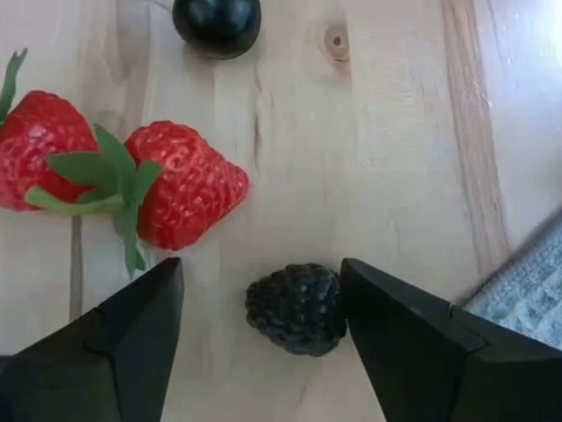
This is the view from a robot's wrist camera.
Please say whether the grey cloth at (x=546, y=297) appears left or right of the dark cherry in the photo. Right.
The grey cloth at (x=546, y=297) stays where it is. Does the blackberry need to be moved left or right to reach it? Right.
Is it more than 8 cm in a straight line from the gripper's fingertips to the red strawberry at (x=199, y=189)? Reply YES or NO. NO.
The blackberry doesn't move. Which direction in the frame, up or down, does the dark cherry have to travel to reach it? Down.
